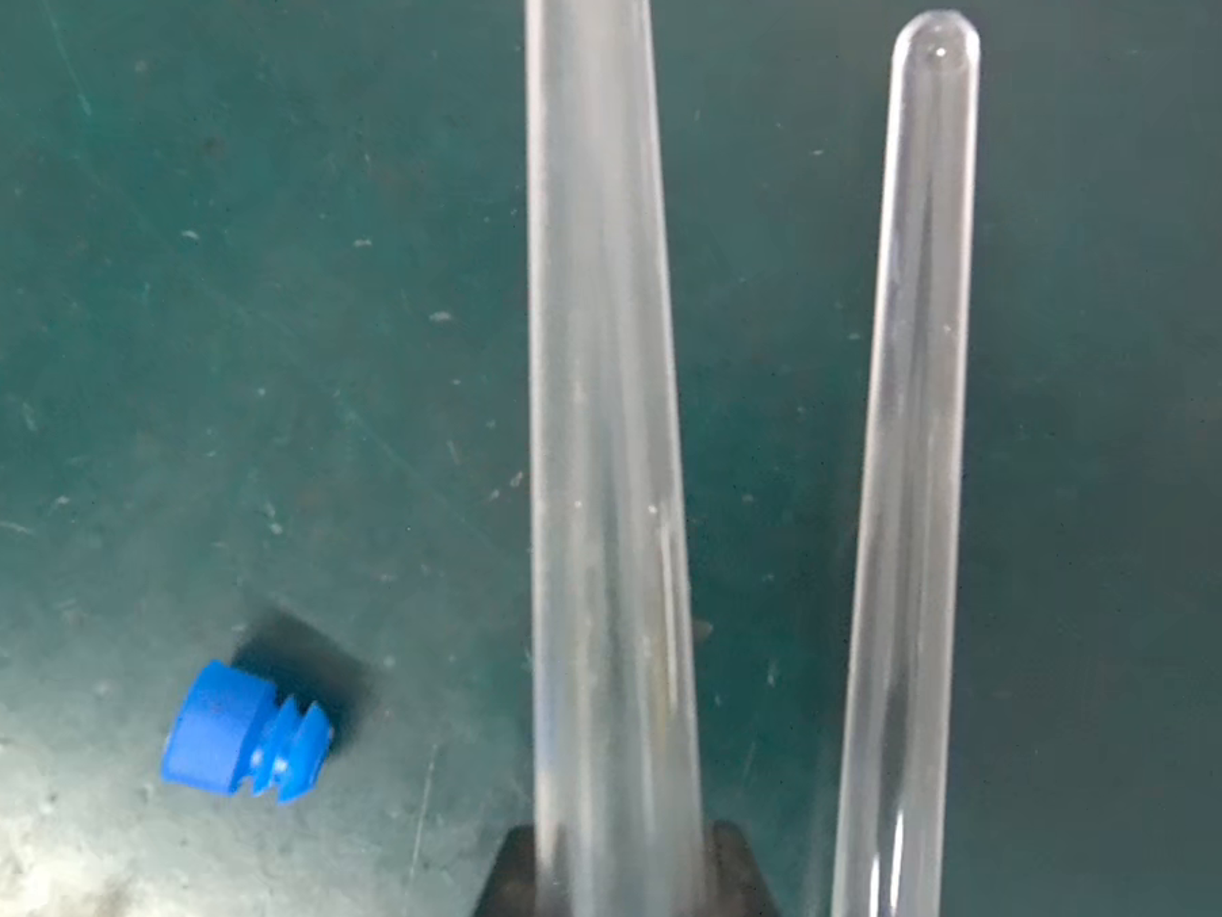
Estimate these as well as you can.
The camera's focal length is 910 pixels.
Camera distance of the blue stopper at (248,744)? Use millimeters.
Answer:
The depth is 132 mm.
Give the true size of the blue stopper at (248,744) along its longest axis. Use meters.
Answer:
It comes to about 0.021 m.
